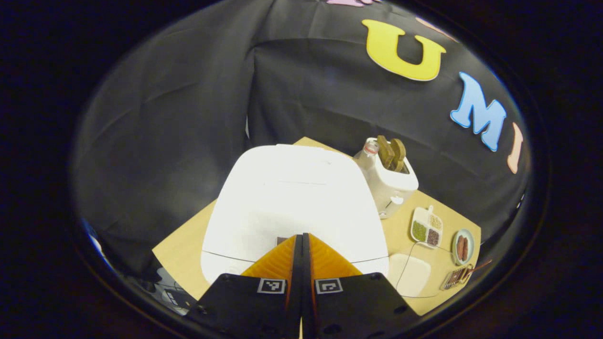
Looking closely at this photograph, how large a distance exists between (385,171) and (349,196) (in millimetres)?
189

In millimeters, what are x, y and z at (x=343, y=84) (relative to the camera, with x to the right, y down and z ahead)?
(171, -395, 515)

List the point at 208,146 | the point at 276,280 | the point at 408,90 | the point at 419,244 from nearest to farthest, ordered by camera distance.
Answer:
1. the point at 276,280
2. the point at 419,244
3. the point at 408,90
4. the point at 208,146

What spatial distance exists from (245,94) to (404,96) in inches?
28.86

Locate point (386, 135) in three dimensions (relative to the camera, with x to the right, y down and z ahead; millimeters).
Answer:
(368, -169, 578)

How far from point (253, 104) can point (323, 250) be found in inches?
33.09

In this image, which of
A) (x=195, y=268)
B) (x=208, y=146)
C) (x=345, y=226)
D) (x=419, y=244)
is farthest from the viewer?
(x=208, y=146)

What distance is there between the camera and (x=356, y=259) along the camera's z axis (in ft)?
0.475

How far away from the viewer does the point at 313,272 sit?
80 millimetres

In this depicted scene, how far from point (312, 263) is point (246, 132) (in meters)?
0.873

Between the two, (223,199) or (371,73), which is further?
(371,73)

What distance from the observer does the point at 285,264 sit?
0.089 meters

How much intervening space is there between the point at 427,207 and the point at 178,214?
121.3 cm

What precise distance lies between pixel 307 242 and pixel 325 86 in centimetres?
64.4

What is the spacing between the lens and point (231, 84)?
0.570m

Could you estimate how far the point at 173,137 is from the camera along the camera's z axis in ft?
1.503

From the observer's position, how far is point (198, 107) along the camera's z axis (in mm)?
498

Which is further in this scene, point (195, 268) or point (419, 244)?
point (419, 244)

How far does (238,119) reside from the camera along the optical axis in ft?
2.316

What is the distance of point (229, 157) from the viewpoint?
77.5 cm

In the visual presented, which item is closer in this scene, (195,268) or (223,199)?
(223,199)

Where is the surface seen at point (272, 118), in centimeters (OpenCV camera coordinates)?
(-15.7, -31.6, 78.2)

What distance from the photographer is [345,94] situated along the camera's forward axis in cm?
53.9
